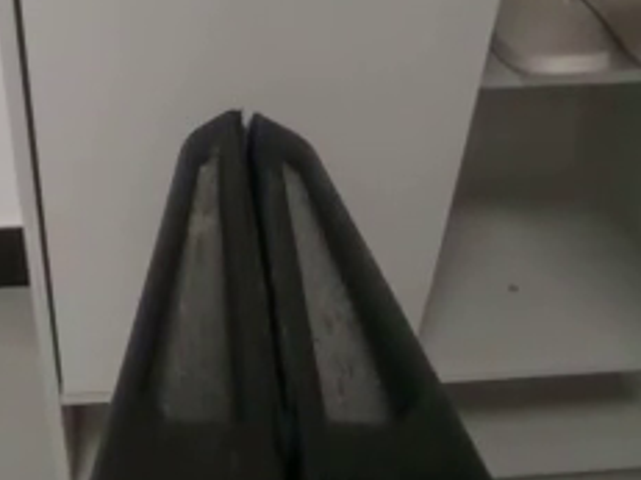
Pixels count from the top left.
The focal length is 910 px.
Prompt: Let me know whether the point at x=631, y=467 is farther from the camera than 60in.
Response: No.

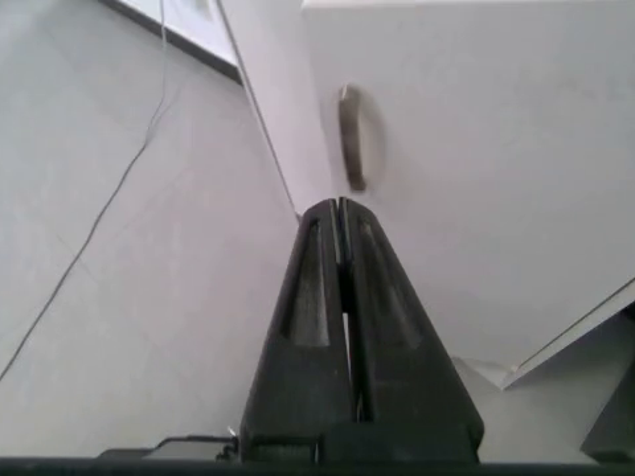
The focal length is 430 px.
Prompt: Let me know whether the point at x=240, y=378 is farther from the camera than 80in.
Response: No.

